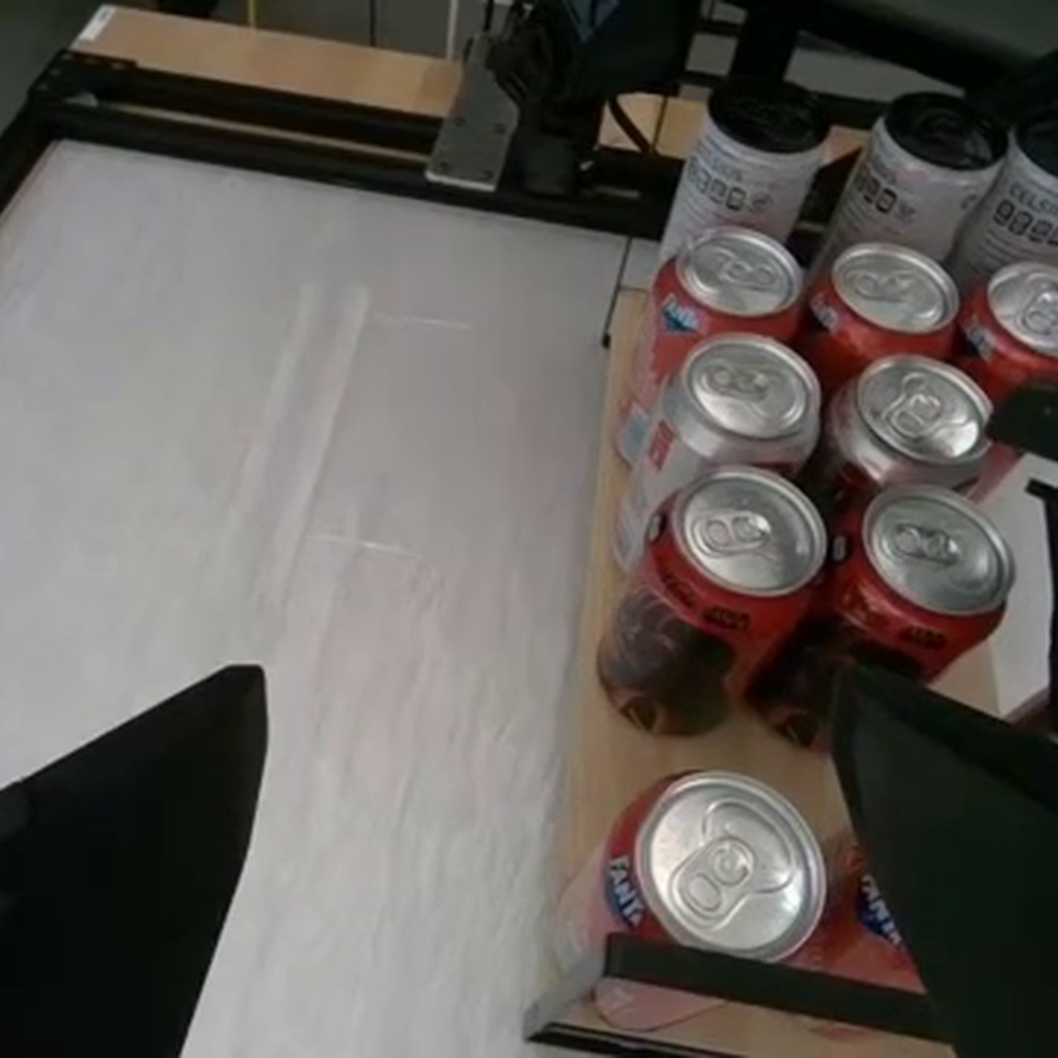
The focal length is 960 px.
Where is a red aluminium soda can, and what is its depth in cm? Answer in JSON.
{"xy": [912, 598], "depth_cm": 32.8}
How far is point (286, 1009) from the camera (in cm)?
39.7
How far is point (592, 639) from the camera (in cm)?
45.0
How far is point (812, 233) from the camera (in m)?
0.469
